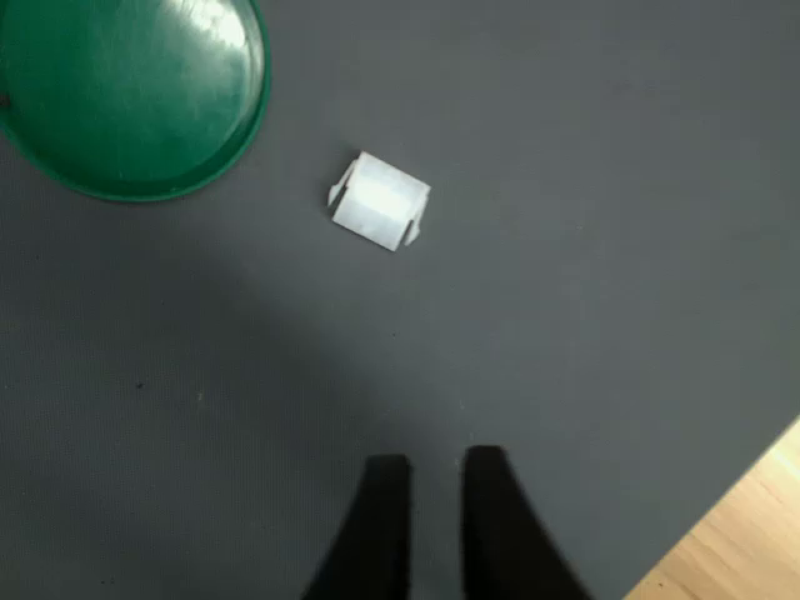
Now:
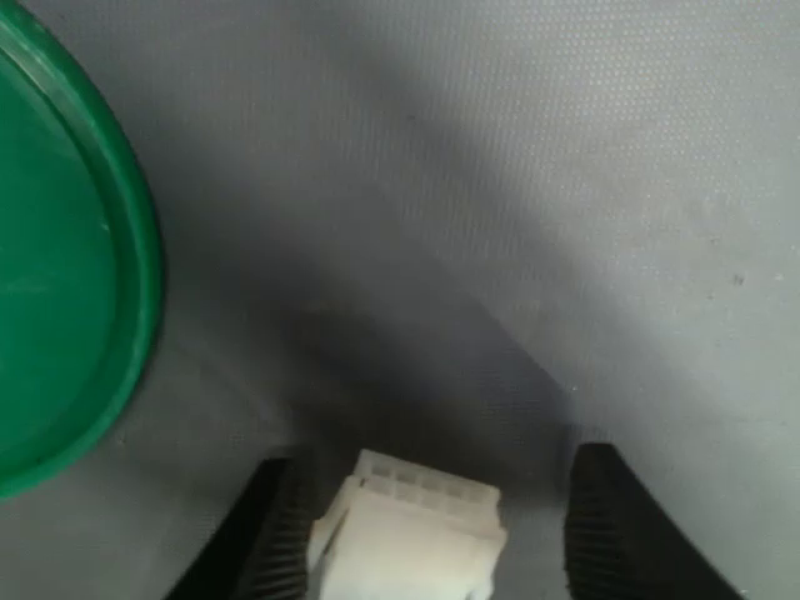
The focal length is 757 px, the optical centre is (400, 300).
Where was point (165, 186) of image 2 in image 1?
[270, 28]
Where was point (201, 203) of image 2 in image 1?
[287, 35]
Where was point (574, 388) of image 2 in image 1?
[468, 118]
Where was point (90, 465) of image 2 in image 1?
[233, 186]
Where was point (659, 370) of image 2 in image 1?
[505, 104]
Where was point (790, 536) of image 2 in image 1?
[588, 194]
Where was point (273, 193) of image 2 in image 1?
[318, 27]
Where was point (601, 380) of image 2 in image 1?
[480, 112]
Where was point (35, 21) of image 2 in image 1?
out of view
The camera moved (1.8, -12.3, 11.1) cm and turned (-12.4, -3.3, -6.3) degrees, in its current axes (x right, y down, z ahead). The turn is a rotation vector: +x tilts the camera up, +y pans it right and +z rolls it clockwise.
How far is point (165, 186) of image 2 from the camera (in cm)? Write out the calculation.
Match in image 1: (270, 28)
Lens distortion: small
With the camera's turn undone = (270, 28) rotated by (12.4, 3.3, 6.3) degrees = (346, -185)
Parallax in y = -185 - 186 = -371 px
Pixels from centre = -185 - 300 = -485 px
Depth = (focal length * move down - pixels from centre * move ahead) / parallax = (757 * (-12.3) - (-485) * 11.1) / (-371) = (-9311.1 - (-5383.5)) / (-371) = -3927.6 / (-371) = 10.6 cm
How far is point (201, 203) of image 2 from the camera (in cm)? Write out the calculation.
Match in image 1: (287, 35)
Lens distortion: small
With the camera's turn undone = (287, 35) rotated by (12.4, 3.3, 6.3) degrees = (364, -175)
Parallax in y = -175 - 203 = -378 px
Pixels from centre = -175 - 300 = -475 px
Depth = (focal length * move down - pixels from centre * move ahead) / parallax = (757 * (-12.3) - (-475) * 11.1) / (-378) = (-9311.1 - (-5272.5)) / (-378) = -4038.6 / (-378) = 10.7 cm
